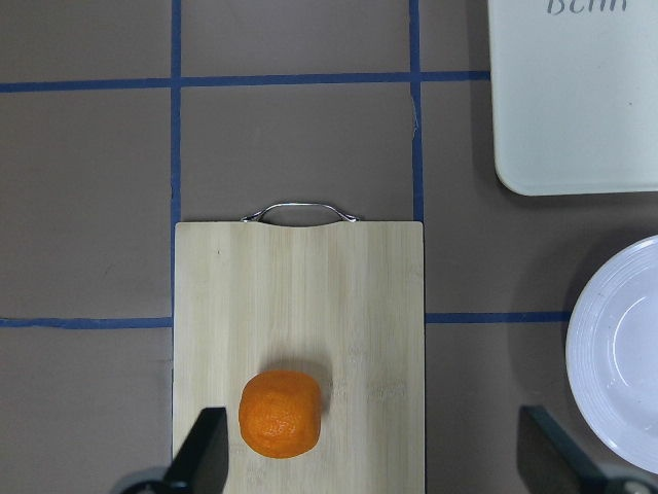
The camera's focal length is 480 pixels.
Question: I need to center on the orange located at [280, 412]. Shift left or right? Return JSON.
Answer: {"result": "left"}

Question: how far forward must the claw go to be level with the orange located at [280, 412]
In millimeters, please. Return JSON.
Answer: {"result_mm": 221}

